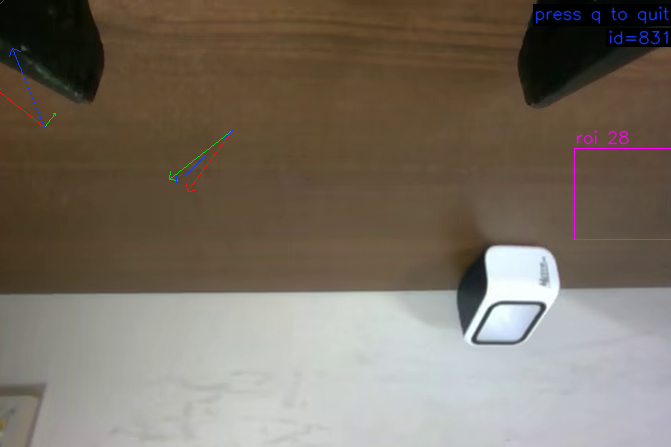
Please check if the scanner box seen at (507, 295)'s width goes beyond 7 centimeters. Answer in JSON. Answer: {"answer": true}
